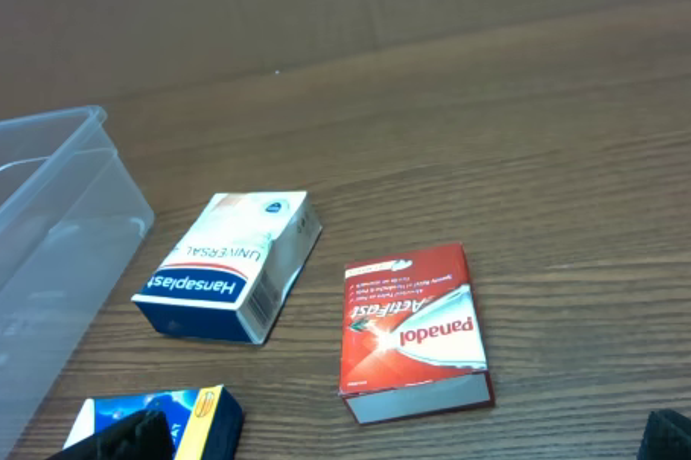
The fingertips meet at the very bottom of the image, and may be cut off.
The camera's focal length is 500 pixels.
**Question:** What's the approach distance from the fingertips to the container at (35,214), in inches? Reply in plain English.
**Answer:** The forward offset of the container at (35,214) from the gripper's fingertips along the tool axis is 8.3 in.

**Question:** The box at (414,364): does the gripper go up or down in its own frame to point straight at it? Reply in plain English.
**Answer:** In the gripper's own frame, pointing straight at the box at (414,364) requires the gripper to move down.

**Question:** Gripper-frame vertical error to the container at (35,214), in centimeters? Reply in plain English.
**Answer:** In the end effector's frame, the vertical correction needed to align with the container at (35,214) is 2.9 cm down.

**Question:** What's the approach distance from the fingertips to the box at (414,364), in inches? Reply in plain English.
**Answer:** The forward offset of the box at (414,364) from the gripper's fingertips along the tool axis is 4.7 in.

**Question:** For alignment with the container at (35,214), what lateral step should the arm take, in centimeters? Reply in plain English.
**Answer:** The left/right gap between the gripper fingers and the container at (35,214) measures 22.4 cm to the left.

